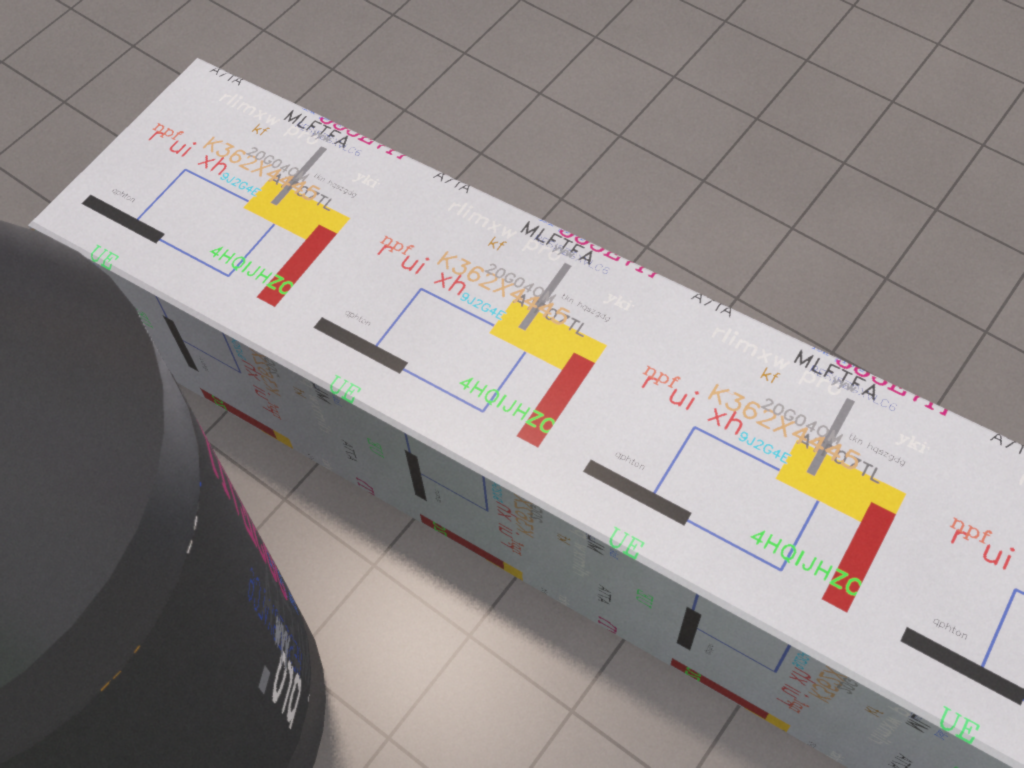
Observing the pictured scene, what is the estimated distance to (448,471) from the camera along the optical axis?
0.191 m

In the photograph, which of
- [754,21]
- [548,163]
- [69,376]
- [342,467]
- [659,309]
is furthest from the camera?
[754,21]

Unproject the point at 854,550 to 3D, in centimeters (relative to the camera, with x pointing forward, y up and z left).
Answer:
(17.5, -2.4, -5.0)

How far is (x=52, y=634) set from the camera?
109 mm

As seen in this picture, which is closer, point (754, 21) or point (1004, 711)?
point (1004, 711)

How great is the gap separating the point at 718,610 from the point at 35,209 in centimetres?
17.6

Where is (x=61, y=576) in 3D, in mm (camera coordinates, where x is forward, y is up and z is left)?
(108, -18, 41)

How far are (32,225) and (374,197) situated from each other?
6.1 centimetres

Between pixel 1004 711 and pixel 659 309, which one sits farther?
pixel 659 309

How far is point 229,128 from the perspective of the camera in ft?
0.722

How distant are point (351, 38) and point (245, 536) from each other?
0.546 feet

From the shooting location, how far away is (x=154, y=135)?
220 mm

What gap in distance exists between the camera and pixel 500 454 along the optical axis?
184 mm

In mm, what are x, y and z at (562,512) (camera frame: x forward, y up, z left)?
(179, -19, -8)

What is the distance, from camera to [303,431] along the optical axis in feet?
0.709

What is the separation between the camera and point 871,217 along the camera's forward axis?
9.96 inches

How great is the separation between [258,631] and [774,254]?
14.1 cm

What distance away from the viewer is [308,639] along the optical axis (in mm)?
197

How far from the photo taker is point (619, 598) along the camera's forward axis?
193 mm

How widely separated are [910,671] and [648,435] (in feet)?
0.167

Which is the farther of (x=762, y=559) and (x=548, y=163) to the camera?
(x=548, y=163)

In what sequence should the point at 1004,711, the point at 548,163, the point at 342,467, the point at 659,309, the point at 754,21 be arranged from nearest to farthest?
the point at 1004,711 < the point at 659,309 < the point at 342,467 < the point at 548,163 < the point at 754,21

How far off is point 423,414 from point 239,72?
13.1cm
